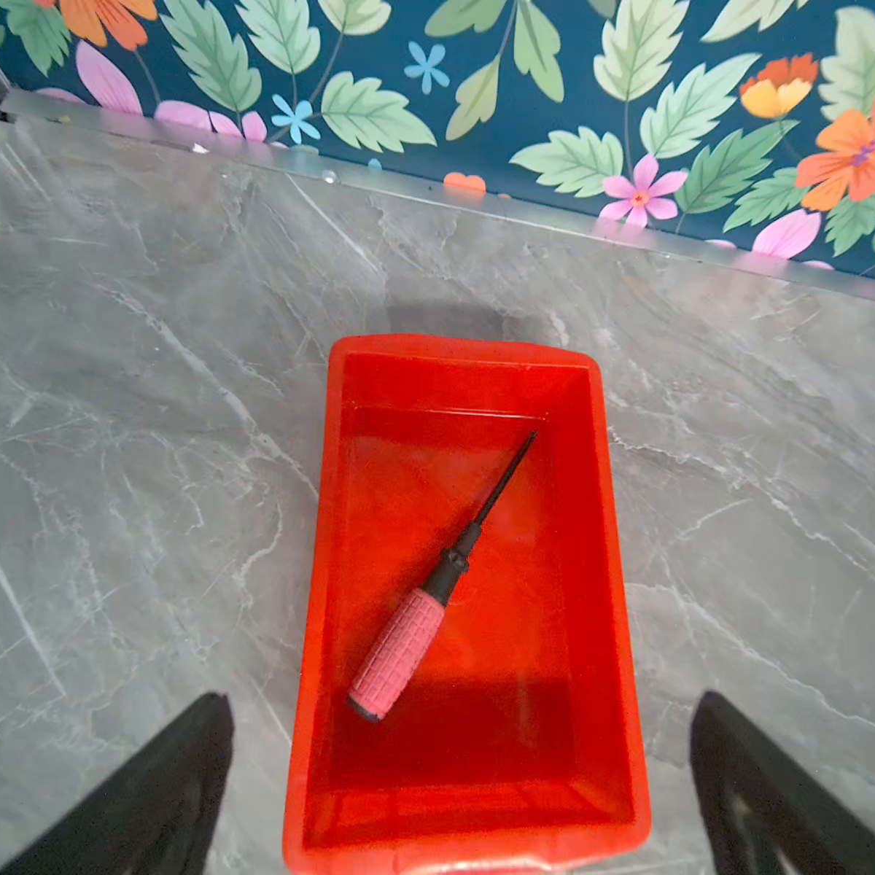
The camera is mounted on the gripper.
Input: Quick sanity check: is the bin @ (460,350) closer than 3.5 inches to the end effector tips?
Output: no
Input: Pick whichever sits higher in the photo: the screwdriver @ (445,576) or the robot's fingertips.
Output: the screwdriver @ (445,576)
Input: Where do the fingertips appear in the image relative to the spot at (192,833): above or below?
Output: above
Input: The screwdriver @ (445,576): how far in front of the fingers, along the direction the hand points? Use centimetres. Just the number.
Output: 12.6
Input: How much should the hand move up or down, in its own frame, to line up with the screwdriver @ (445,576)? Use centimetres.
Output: 7.9 down
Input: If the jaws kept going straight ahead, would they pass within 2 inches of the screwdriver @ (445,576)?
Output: no
